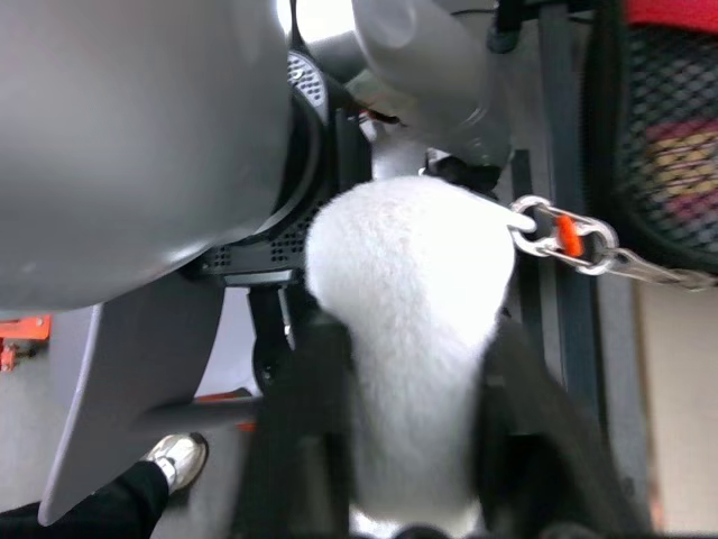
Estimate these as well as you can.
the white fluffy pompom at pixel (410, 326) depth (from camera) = 71 mm
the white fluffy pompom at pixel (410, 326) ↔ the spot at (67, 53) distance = 77 mm
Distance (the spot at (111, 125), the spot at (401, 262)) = 63 mm
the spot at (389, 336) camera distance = 72 mm
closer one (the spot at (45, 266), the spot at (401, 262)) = The spot at (401, 262)
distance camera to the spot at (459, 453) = 72 mm
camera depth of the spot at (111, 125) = 86 mm
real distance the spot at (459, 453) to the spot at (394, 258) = 33 mm
